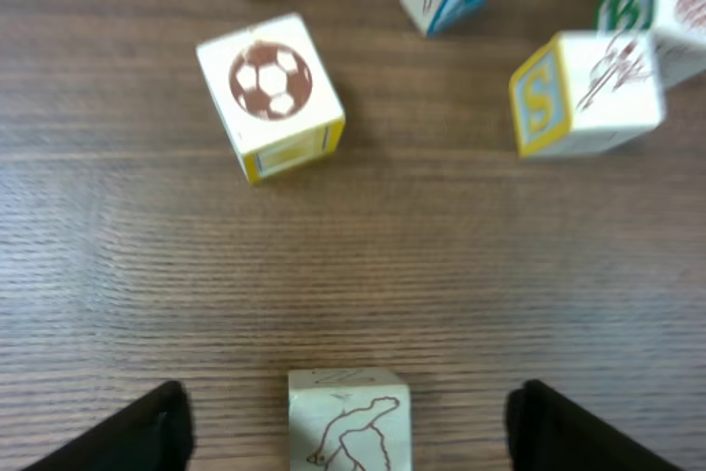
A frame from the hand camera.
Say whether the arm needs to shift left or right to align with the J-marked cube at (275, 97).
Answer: left
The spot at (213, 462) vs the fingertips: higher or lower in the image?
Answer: lower
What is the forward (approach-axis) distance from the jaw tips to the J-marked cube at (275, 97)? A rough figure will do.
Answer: around 5cm
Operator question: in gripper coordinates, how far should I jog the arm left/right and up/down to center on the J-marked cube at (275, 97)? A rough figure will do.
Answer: 2cm to the left; 6cm up
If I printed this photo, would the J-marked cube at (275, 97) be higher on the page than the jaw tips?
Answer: yes
